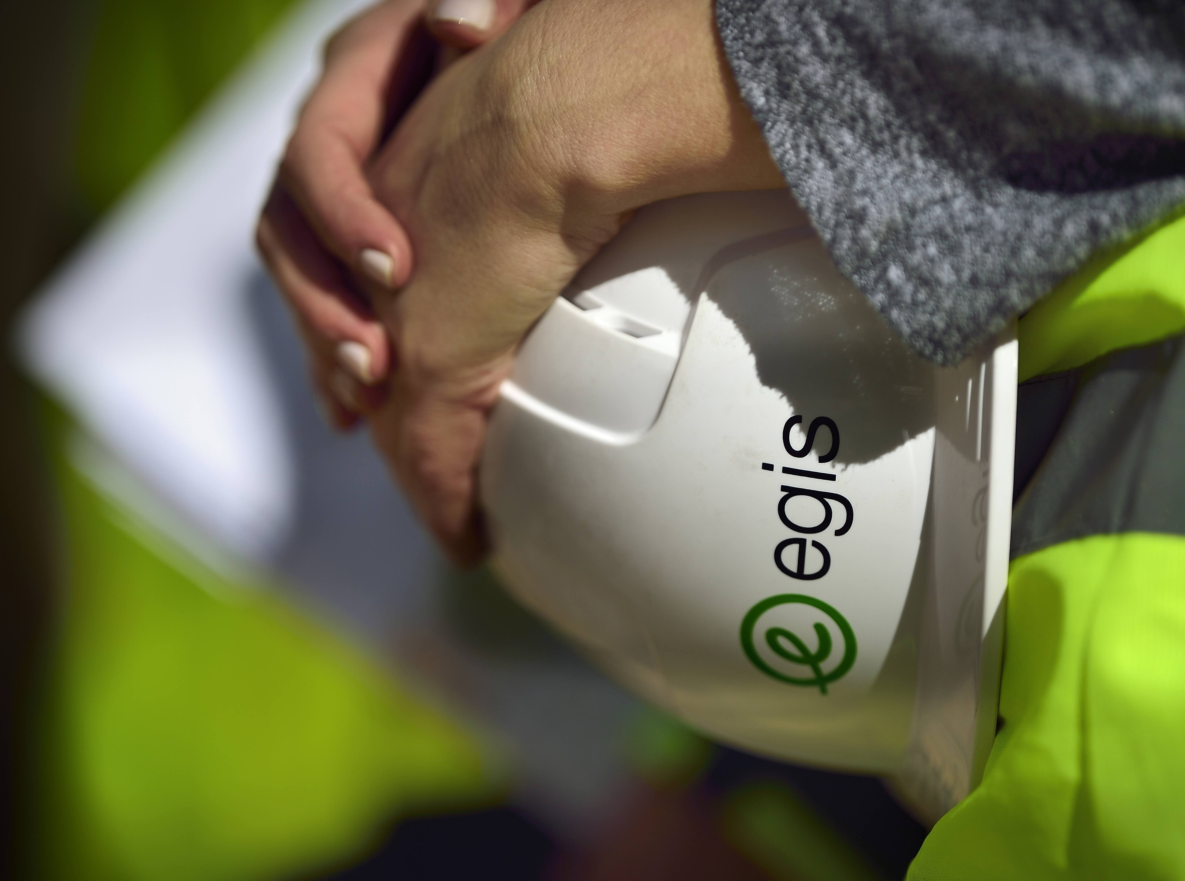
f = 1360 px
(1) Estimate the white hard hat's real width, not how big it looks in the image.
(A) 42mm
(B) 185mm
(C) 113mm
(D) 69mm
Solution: B
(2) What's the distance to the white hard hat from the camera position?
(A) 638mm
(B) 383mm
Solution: B
